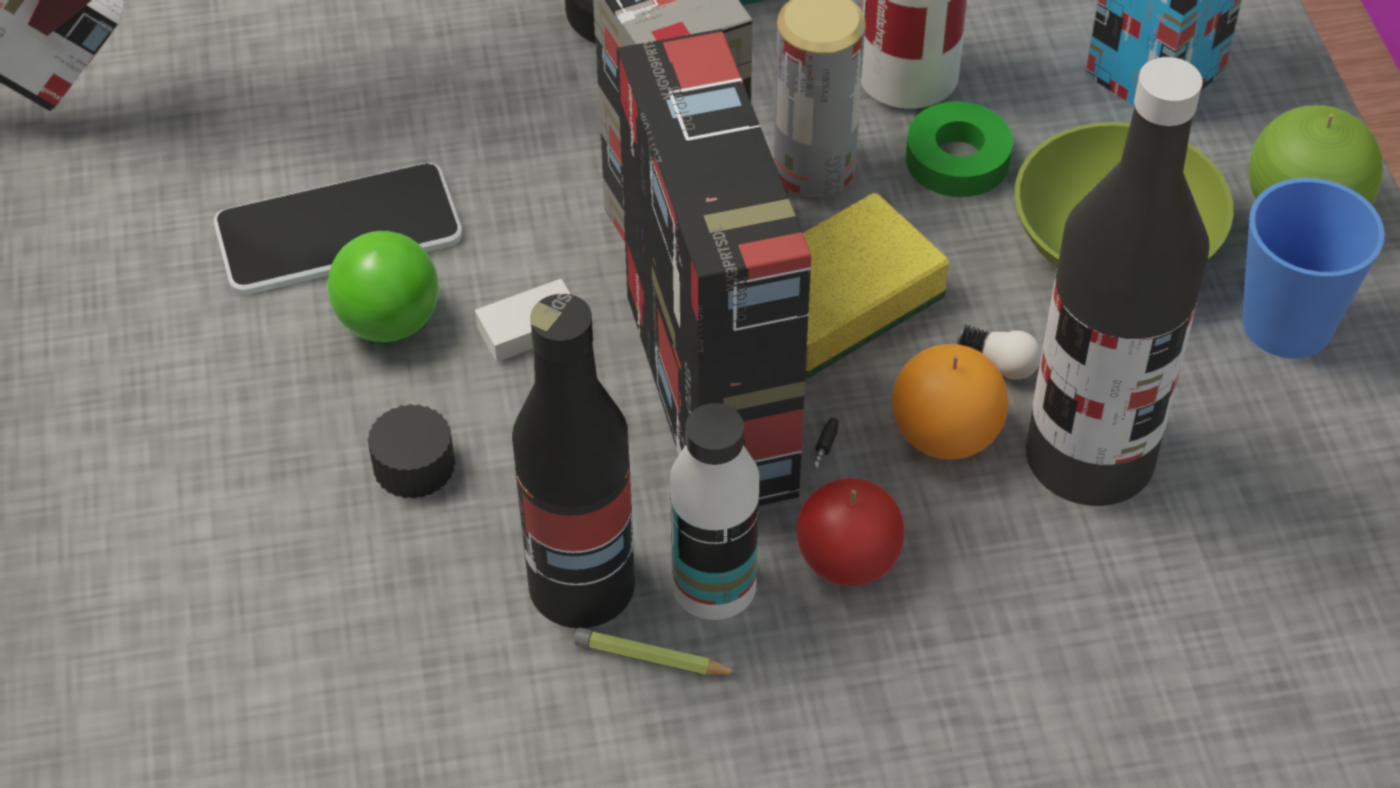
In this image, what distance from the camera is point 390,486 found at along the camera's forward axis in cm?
133.3

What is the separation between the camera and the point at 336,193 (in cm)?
147.6

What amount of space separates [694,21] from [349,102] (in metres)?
0.331

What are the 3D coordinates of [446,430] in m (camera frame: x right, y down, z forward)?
(-0.146, 0.021, 1.332)

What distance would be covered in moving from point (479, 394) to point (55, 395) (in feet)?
0.833

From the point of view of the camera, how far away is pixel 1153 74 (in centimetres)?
112.1

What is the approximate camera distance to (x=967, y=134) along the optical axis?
59.32 inches

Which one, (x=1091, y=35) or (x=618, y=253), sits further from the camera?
(x=1091, y=35)

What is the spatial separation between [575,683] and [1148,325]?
36.2 centimetres

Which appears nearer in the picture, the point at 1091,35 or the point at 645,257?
the point at 645,257

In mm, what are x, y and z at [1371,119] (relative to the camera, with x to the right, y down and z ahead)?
(799, -326, 2749)

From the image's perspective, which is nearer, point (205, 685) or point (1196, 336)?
point (205, 685)

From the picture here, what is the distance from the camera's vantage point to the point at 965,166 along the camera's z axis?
147.4 cm

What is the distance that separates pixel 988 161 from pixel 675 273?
1.078 feet

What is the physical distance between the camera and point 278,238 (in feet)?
4.763

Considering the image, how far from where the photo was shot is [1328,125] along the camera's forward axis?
1.413 metres

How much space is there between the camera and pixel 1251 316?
139.2cm
